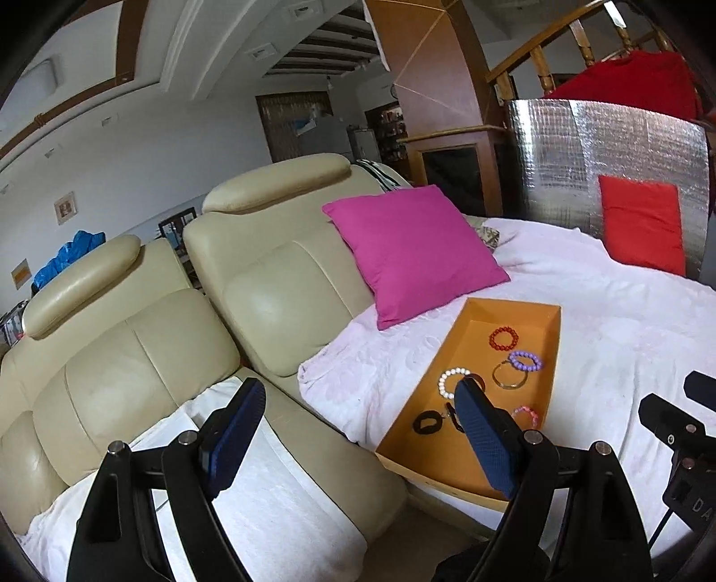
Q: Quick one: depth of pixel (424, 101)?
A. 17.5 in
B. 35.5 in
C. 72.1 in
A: B
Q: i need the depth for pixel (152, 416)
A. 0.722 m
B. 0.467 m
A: B
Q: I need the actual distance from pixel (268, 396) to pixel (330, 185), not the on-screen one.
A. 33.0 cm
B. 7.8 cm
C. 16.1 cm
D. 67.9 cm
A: D
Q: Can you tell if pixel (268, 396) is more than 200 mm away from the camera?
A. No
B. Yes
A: B
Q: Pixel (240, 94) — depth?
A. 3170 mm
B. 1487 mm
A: A
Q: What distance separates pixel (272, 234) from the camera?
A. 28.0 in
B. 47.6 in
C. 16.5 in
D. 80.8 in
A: A
